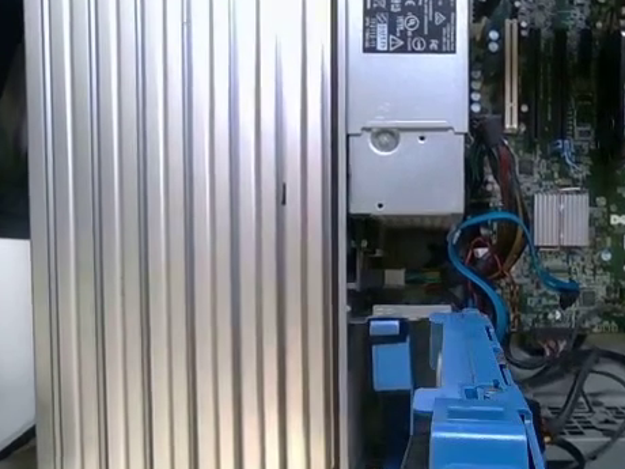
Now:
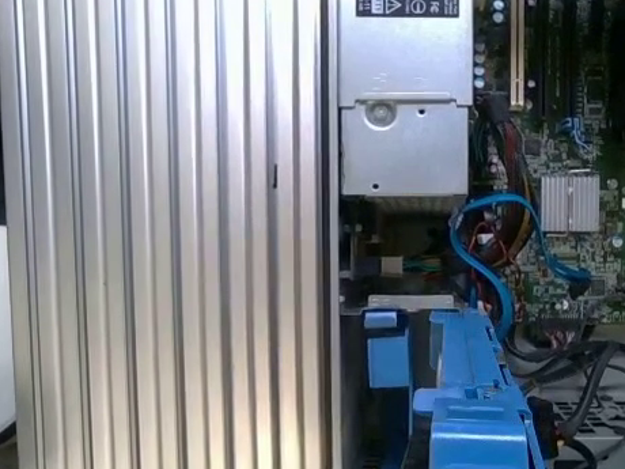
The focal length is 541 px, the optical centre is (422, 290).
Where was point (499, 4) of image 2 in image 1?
[494, 35]
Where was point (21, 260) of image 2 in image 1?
[43, 272]
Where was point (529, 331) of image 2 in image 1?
[523, 339]
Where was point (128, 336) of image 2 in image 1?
[144, 344]
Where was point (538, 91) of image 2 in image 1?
[531, 115]
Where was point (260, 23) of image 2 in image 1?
[271, 51]
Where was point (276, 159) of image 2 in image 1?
[285, 178]
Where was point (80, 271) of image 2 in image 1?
[99, 282]
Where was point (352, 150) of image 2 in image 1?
[359, 172]
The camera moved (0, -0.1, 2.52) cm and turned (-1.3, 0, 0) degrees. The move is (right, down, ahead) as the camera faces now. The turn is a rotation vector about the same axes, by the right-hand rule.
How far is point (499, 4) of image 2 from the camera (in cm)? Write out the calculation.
Same point in image 1: (494, 35)
Lens distortion: small
Without the rotation = (494, 35) rotated by (1.3, 0, 0) degrees = (495, 20)
Disparity in y = 20 - 4 = 16 px
Pixels from centre = 20 - 290 = -270 px
Depth = (focal length * move down - pixels from centre * move ahead) / disparity = (541 * (-0.1) - (-270) * 2.52) / 16 = (-54.1 - (-680.4)) / 16 = 626.3 / 16 = 39.1 cm
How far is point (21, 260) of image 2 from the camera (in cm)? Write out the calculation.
Same point in image 1: (43, 272)
Lens distortion: too large to triangulate
Estimated depth ≈ 43.2 cm
